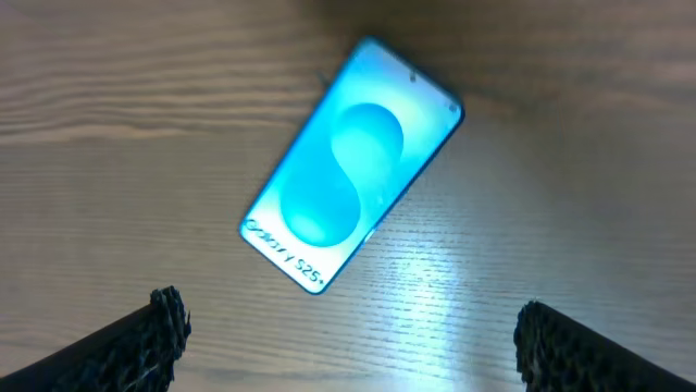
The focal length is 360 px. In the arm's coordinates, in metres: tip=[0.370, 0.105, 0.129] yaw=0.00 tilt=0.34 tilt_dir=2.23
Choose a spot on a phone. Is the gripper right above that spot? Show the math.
Phone: at (385, 119)
Going straight down, the gripper lands at: (395, 210)
Gap right in the image ≈ -0.007 m
Gap up in the image ≈ 0.057 m
Image right, in the arm's axes = (cos(yaw), sin(yaw)) = (cos(0.00), sin(0.00)) = (1.000, 0.000)
Image up, in the arm's axes = (-sin(yaw), cos(yaw)) = (0.000, 1.000)
Move = gap right × image right + gap up × image up = -0.007 × (1.000, 0.000) + 0.057 × (0.000, 1.000) = (-0.007, 0.057) m
Target = tip + move = (0.370, 0.105) + (-0.007, 0.057) = (0.363, 0.162) m
Length of the move = √((-0.007)² + 0.057²) = 0.057 m
Lined up (within 0.02 m)? 0.057 ≥ 0.02, so no
